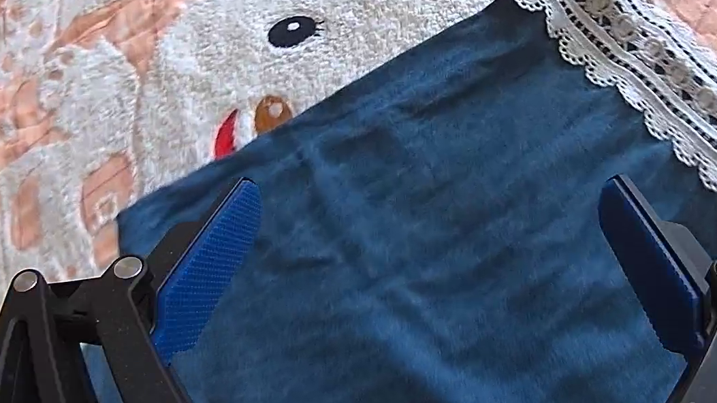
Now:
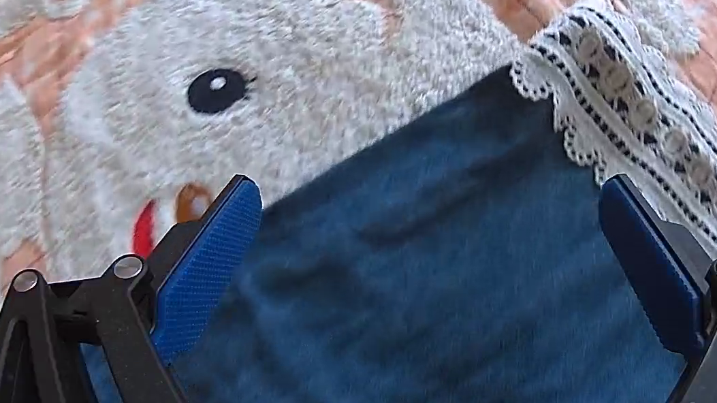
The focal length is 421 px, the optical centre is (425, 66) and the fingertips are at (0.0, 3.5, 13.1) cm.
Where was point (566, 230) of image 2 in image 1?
[562, 111]
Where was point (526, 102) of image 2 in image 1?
[525, 13]
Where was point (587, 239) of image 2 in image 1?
[580, 122]
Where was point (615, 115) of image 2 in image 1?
[600, 28]
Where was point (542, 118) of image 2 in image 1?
[539, 27]
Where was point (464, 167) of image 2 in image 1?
[478, 59]
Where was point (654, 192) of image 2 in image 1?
[637, 86]
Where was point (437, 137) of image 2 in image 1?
[459, 43]
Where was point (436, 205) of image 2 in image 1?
[458, 87]
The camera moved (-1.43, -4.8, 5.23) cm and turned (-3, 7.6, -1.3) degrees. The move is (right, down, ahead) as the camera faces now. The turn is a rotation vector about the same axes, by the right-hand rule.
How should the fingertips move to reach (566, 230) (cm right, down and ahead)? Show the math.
Match in image 1: (562, 111)
Lens distortion: too large to triangulate
Depth by eye ≈ 13.8 cm
Right of the camera ≈ 5.1 cm
Down from the camera ≈ 5.9 cm
From the fingertips = (right, down, depth) - fingertips = (5.1, 5.9, 13.8) - (0.0, 3.5, 13.1) = (5.1, 2.4, 0.7) cm
Would closing now pinch that exact spot? no
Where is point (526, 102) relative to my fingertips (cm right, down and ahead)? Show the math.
Match in image 1: (525, 13)
Lens distortion: small
Corrected for the turn = (525, 13) rotated by (3, -7.6, 1.3) degrees = (469, -7)
Parallax in y = -7 - 102 = -109 px
Pixels from centre = -7 - 66 = -73 px
Depth = (focal length × move down - pixels from centre × move ahead) / parallax = (421 × (-4.8) - (-73) × 5.23) / (-109) = (-2020.8 - (-381.79)) / (-109) = -1639.01 / (-109) = 15.0 cm
Right of the camera = (x - centre x) × depth / focal length = (526 - 425) × 15.0 / 421 = 3.6 cm
Down from the camera = (y - centre y) × depth / focal length = (102 - 66) × 15.0 / 421 = 1.3 cm
From the fingertips = (right, down, depth) - fingertips = (3.6, 1.3, 15.0) - (0.0, 3.5, 13.1) = (3.6, -2.2, 1.9) cm
Would closing now pinch that exact spot? no
